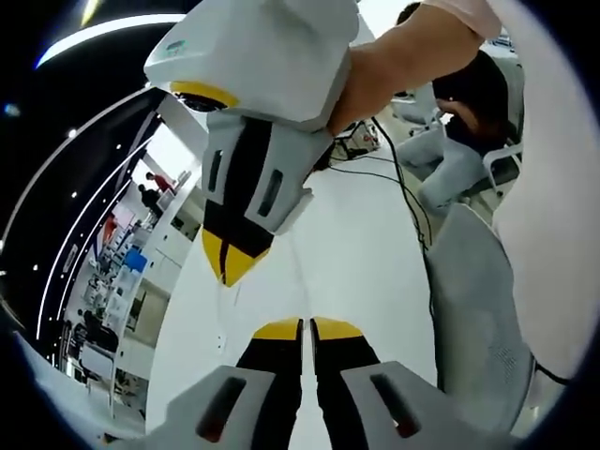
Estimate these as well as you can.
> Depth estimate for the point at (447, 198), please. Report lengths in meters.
About 0.702 m.
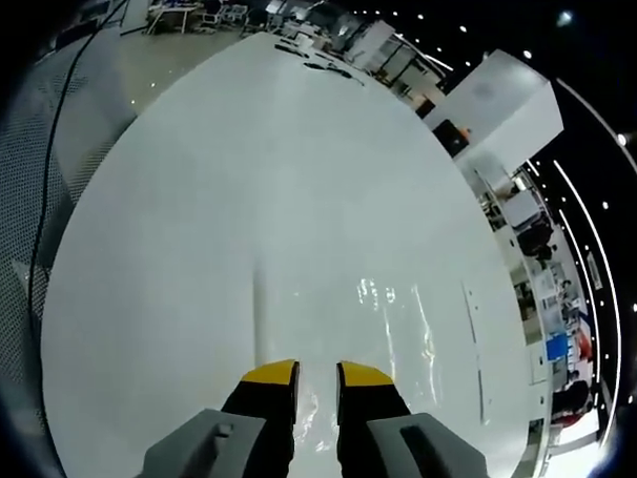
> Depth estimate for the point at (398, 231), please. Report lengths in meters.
About 0.316 m.
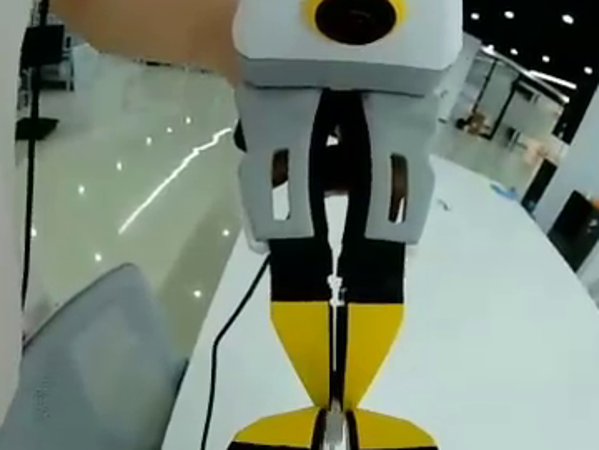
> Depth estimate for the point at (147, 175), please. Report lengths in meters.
About 2.658 m.
